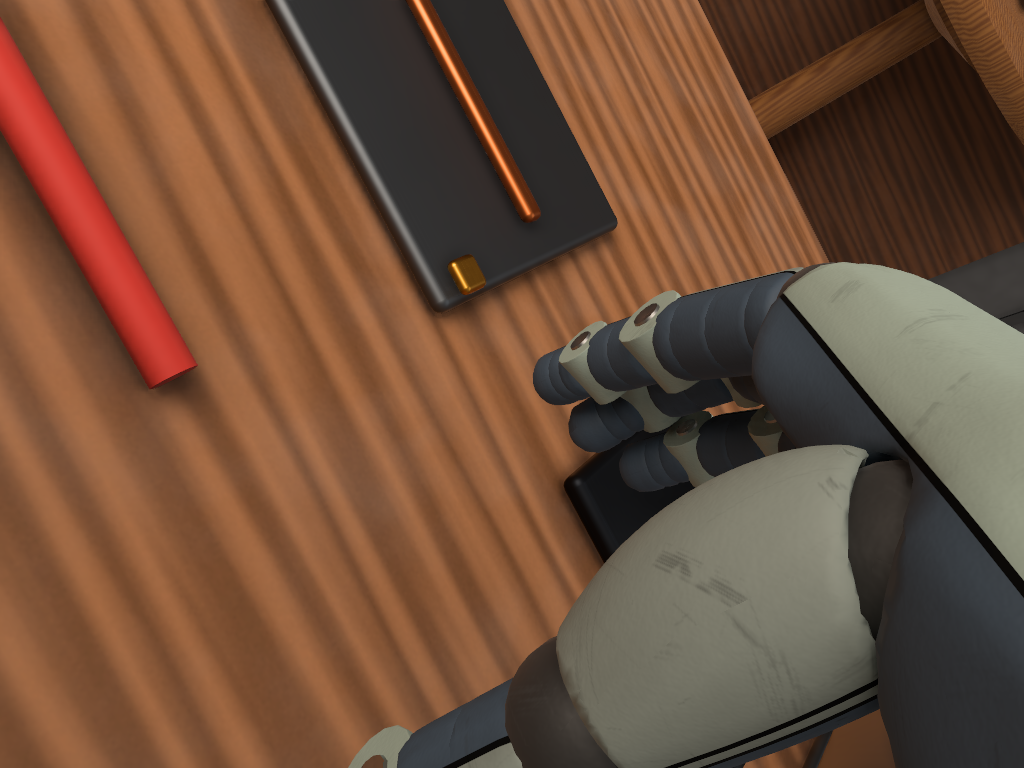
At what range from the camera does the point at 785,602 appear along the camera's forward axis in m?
0.075

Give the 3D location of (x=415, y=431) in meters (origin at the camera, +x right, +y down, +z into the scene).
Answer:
(-0.038, 0.019, 0.344)

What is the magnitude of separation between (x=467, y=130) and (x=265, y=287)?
0.145m

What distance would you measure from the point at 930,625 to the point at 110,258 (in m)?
0.253

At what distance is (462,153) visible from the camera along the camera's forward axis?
15.91 inches

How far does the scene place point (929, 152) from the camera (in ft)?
8.121

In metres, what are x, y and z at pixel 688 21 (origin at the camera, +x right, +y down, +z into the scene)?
(0.134, -0.274, 0.661)

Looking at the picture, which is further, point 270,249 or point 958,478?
point 270,249

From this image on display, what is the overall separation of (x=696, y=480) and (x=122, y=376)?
0.182 m

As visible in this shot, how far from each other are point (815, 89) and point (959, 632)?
254.2 cm

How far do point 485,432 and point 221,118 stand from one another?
16.1 cm

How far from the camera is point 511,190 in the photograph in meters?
0.413

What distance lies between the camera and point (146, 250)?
288 mm

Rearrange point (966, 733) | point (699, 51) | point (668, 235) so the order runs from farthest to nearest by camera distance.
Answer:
point (699, 51) > point (668, 235) > point (966, 733)

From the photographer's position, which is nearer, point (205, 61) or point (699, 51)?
point (205, 61)

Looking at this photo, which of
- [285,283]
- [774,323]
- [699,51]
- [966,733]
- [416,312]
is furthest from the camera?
[699,51]

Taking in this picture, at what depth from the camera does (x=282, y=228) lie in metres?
0.330

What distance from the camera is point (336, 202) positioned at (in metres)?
0.354

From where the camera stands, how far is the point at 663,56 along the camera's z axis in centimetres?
61.1

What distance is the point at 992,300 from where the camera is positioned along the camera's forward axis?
2587 millimetres

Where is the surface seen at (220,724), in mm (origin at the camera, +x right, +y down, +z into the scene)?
(-86, 100, 256)

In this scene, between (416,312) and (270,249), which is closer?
(270,249)

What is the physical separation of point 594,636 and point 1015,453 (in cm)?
4.1
